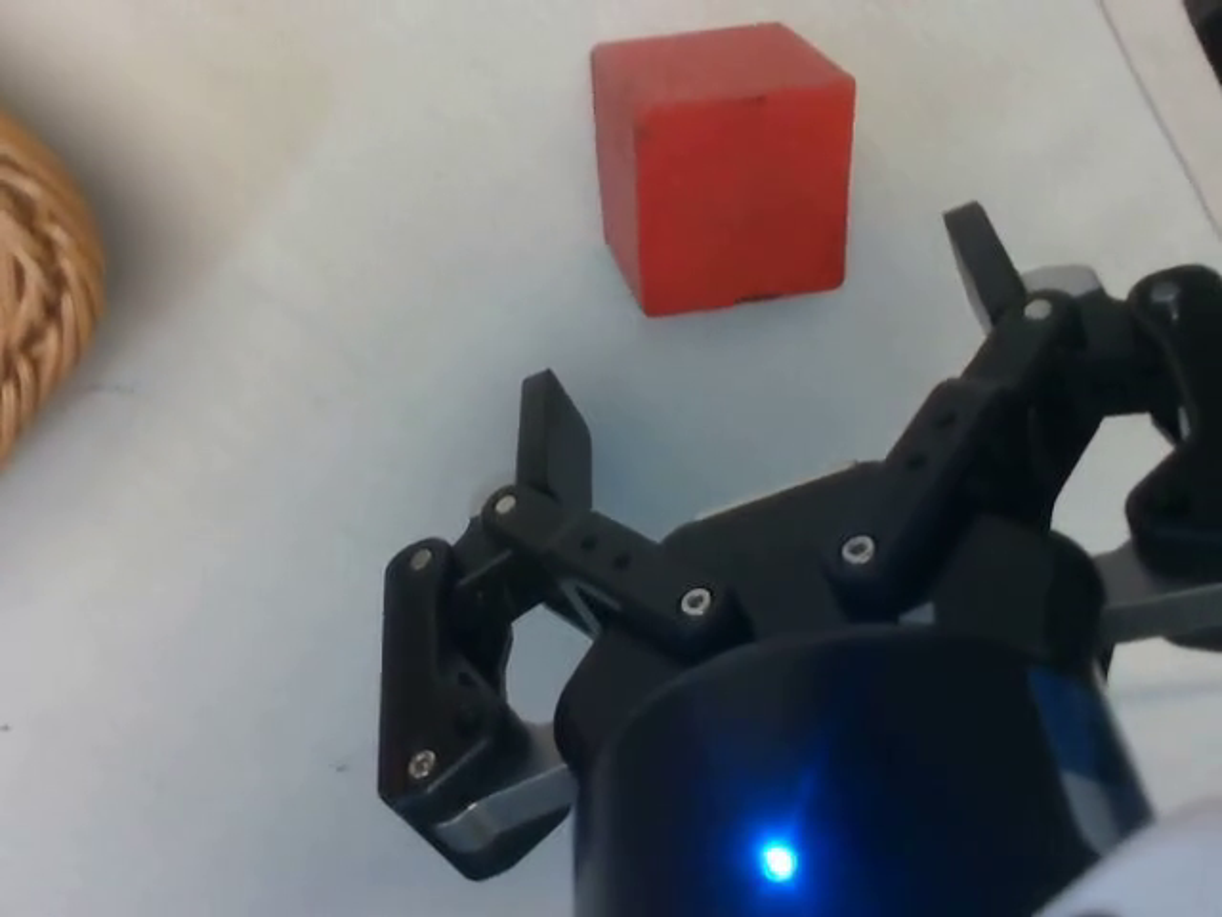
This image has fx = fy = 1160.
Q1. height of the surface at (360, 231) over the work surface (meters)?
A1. Measured up from the work surface, the surface at (360, 231) is at 0.000 m.

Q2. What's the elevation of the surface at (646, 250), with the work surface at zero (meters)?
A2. Measured up from the work surface, the surface at (646, 250) is at 0.050 m.

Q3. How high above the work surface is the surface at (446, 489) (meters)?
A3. The surface at (446, 489) is 0.000 m above the work surface.

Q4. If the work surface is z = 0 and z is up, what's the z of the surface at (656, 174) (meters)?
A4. Relative to the work surface, the height of the surface at (656, 174) is 0.051 m.

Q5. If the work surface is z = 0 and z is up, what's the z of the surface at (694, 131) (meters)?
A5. The surface at (694, 131) is 0.050 m above the work surface.

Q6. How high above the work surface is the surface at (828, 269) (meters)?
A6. Relative to the work surface, the height of the surface at (828, 269) is 0.049 m.

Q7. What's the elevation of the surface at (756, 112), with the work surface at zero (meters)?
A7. Measured up from the work surface, the surface at (756, 112) is at 0.051 m.

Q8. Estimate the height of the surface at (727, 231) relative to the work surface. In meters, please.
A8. Relative to the work surface, the height of the surface at (727, 231) is 0.050 m.

